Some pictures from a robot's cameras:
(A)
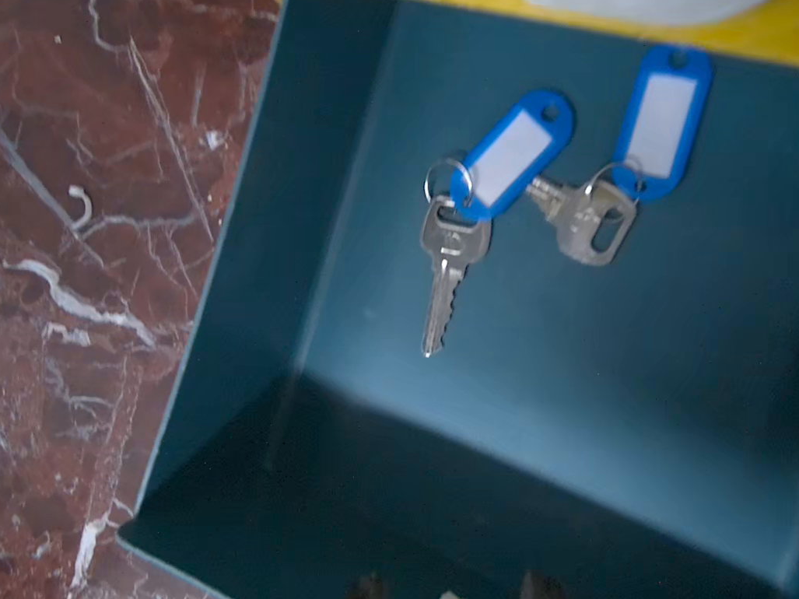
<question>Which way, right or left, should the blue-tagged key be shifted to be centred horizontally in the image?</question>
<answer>left</answer>
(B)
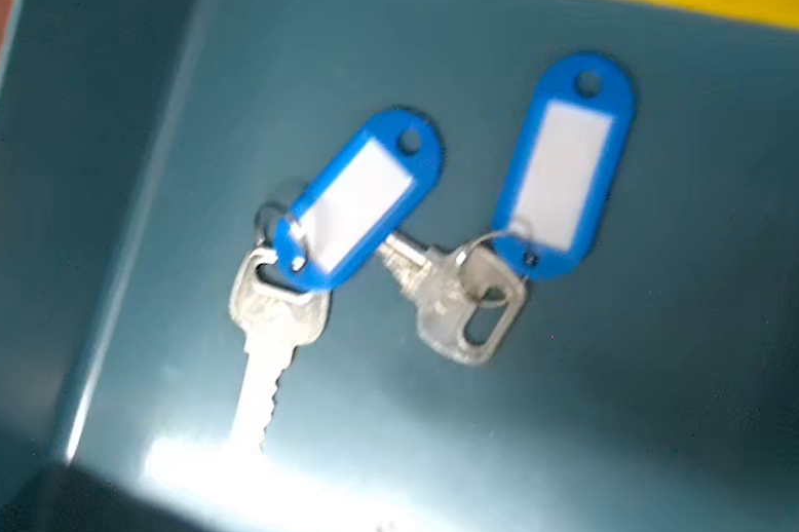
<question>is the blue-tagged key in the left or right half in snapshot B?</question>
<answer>right</answer>
